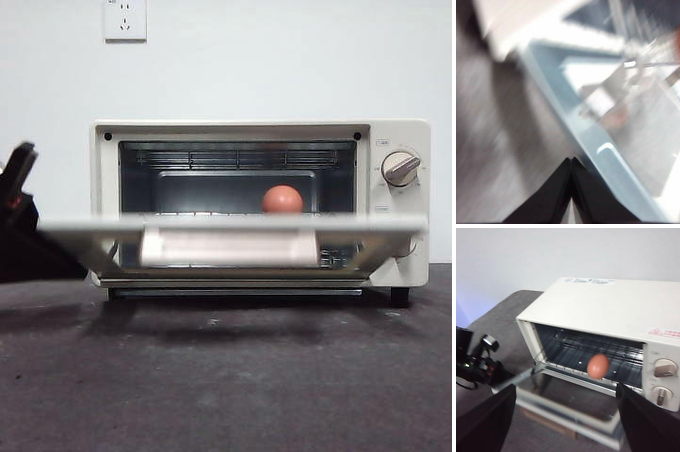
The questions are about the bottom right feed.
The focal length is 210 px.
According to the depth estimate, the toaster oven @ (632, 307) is 42.5 centimetres from the camera.
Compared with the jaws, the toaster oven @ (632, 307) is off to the right.
